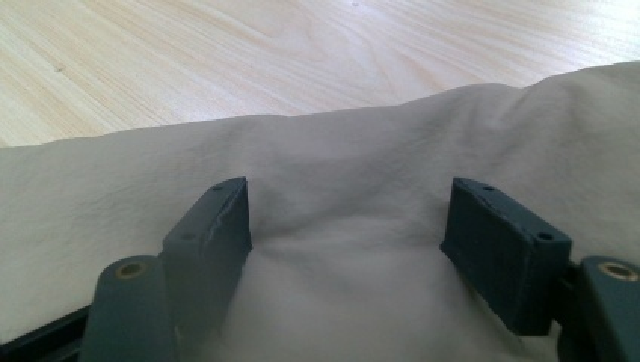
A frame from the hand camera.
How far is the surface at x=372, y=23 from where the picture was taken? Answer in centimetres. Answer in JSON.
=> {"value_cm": 17.8}
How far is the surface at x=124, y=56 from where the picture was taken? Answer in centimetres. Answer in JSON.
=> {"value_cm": 17.2}
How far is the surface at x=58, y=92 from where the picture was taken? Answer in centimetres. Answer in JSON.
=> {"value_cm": 16.2}
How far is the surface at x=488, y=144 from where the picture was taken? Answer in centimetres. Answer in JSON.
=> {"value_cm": 13.0}
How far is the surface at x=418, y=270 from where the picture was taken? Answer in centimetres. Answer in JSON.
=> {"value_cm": 9.7}
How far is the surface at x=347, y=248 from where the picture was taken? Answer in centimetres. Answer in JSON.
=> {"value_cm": 10.2}
